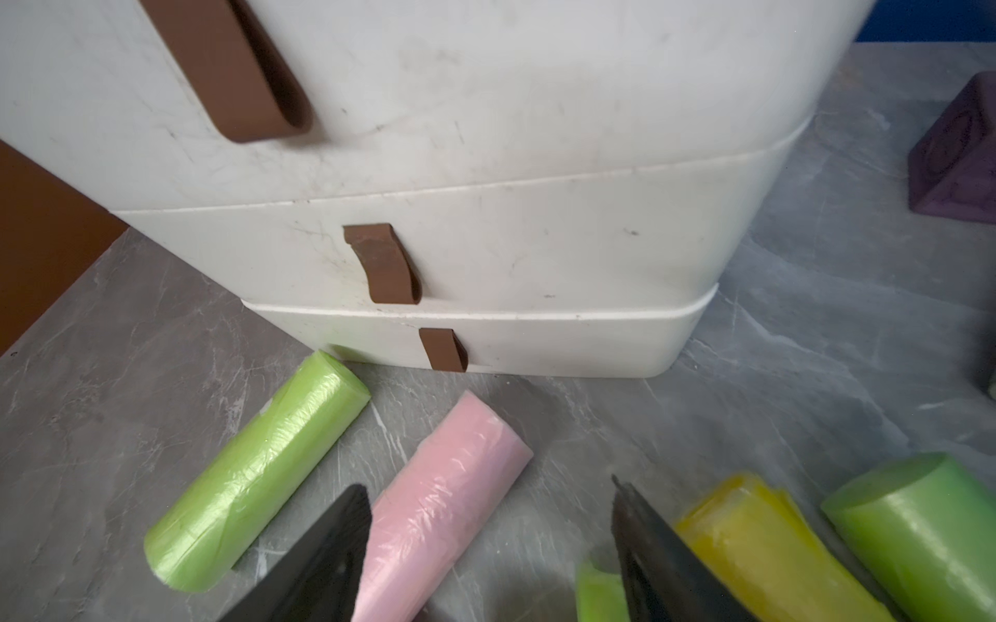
The real width of the green roll at (212, 523) is roughly 1.9 inches.
